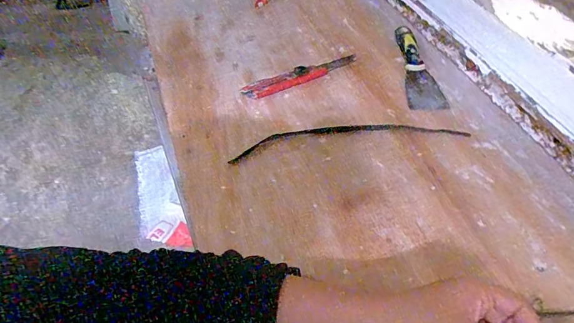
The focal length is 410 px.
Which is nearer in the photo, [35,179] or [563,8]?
[35,179]

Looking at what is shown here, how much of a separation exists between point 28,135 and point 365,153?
154.1cm

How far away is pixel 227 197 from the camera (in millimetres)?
482

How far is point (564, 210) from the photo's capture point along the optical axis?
1.570 feet

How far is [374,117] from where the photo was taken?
0.57m

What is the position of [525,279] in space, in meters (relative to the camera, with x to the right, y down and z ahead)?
(0.246, 0.122, 0.420)

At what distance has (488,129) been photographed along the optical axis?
55.9 centimetres

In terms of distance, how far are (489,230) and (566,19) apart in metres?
2.36

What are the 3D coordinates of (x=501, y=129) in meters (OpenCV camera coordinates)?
(0.294, -0.043, 0.559)

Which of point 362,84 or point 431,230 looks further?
point 362,84

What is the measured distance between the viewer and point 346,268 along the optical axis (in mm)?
426

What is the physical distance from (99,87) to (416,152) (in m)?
1.75

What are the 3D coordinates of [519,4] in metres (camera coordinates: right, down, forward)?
(1.339, -0.901, 2.339)

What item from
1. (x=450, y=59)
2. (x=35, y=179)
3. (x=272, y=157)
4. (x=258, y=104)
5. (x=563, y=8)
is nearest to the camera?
(x=272, y=157)

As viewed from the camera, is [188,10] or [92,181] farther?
[92,181]

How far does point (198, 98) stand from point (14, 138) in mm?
1338

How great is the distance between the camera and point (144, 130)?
1.67 meters

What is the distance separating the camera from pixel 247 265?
387 millimetres

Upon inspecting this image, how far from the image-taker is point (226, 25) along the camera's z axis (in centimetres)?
73.6

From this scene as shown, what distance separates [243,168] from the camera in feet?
1.67

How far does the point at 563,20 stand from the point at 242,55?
232.3 cm

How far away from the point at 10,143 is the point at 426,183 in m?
1.62

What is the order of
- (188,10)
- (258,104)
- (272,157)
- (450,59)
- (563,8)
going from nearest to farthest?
(272,157) → (258,104) → (450,59) → (188,10) → (563,8)
